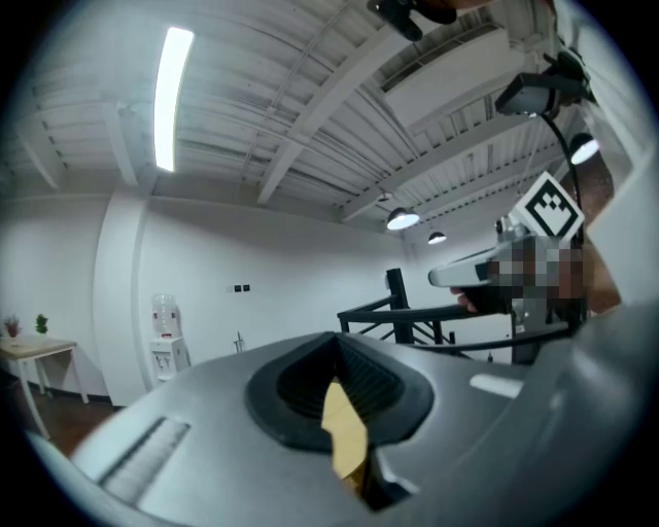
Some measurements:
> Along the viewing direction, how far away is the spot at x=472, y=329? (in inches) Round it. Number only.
133
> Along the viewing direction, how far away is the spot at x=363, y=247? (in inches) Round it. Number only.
147
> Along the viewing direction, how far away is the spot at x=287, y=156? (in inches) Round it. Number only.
57
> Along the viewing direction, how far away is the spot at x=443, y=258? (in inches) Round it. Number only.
179
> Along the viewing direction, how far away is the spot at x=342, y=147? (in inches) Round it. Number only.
69
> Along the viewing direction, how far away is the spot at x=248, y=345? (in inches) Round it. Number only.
66
